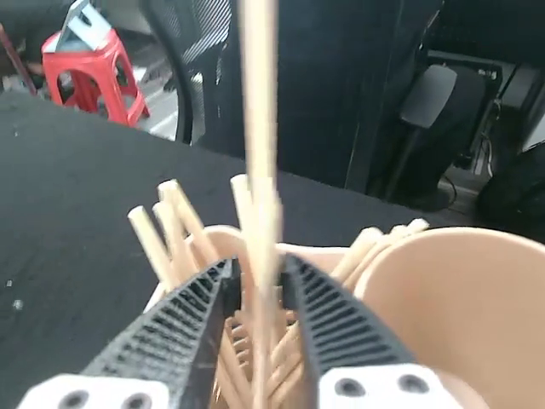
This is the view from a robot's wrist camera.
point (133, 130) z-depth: 46.6 cm.
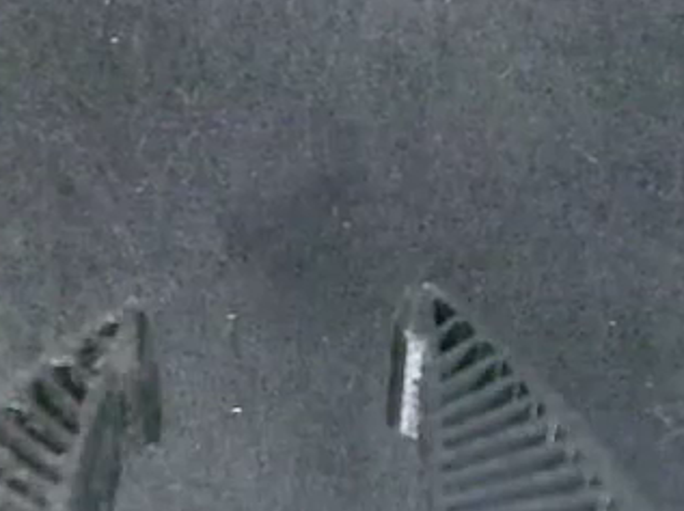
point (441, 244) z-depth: 16.6 cm.
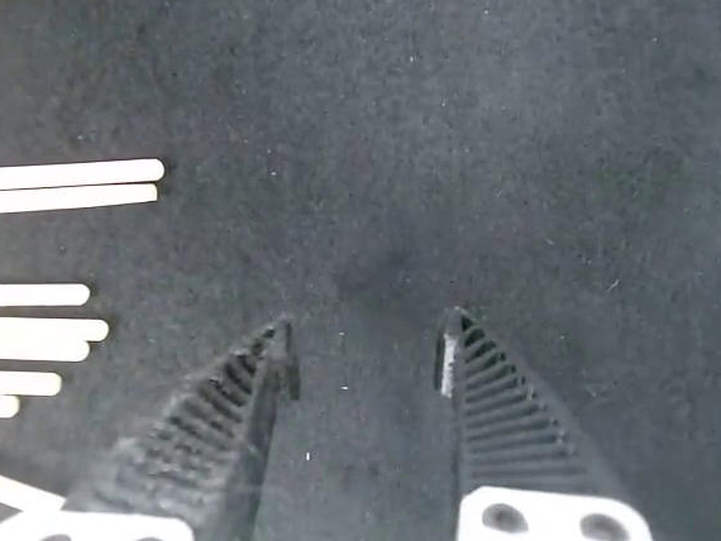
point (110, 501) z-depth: 8.2 cm.
